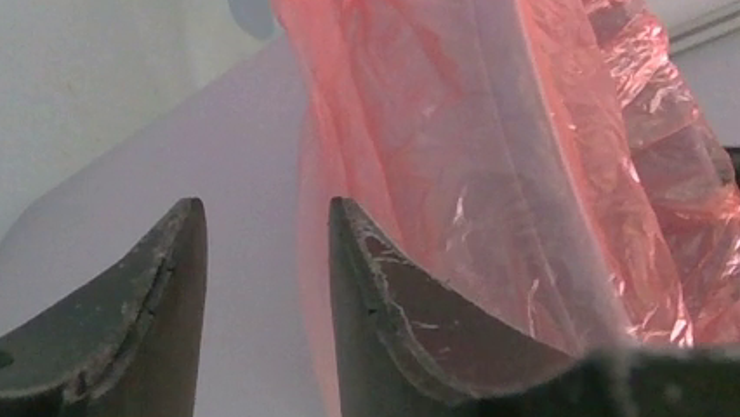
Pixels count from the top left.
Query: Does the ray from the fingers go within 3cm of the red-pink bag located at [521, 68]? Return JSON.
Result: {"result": false}
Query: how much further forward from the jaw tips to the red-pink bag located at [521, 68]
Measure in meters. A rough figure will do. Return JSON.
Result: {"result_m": 0.04}
